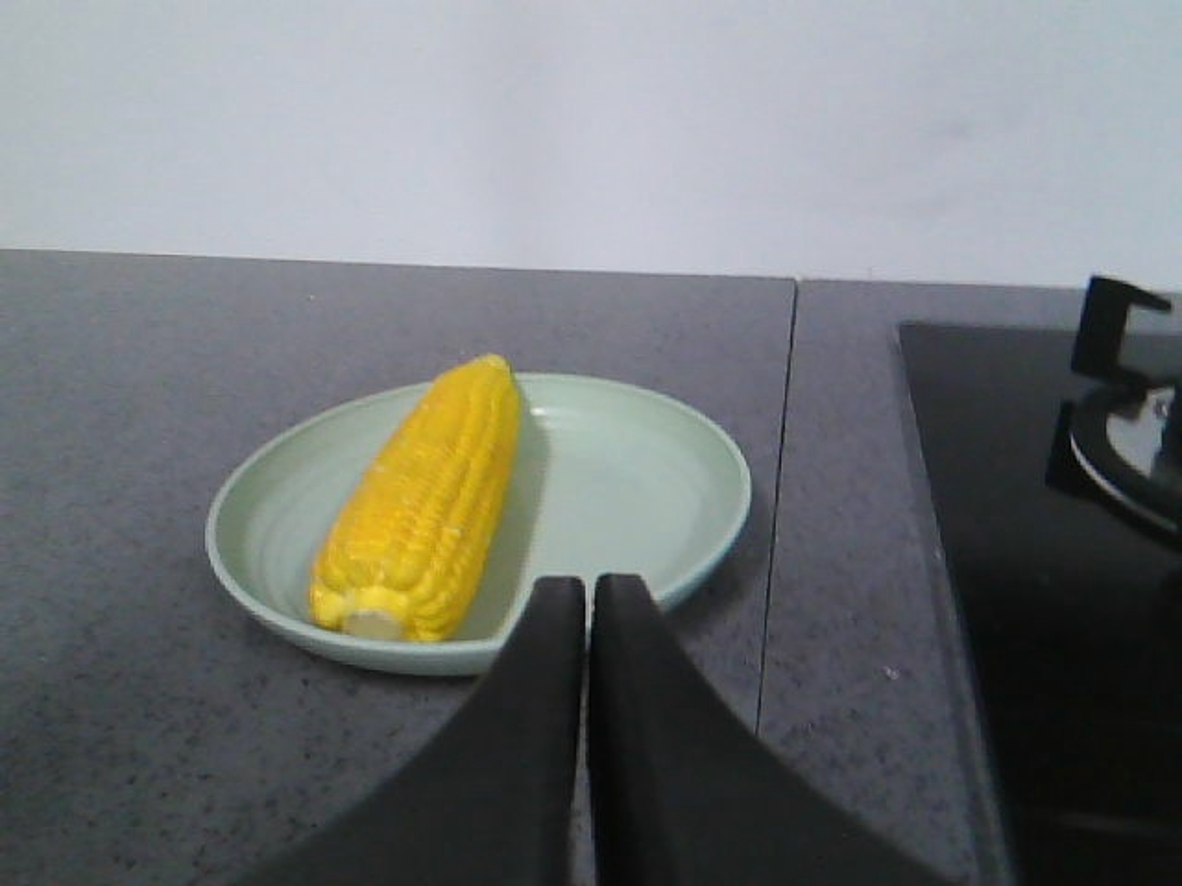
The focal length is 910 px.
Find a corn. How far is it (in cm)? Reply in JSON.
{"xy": [399, 563], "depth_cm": 26.6}
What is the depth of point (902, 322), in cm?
53.9
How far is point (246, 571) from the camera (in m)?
0.305
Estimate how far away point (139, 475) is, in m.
0.402
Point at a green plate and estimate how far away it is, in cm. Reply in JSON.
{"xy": [630, 484], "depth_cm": 37.1}
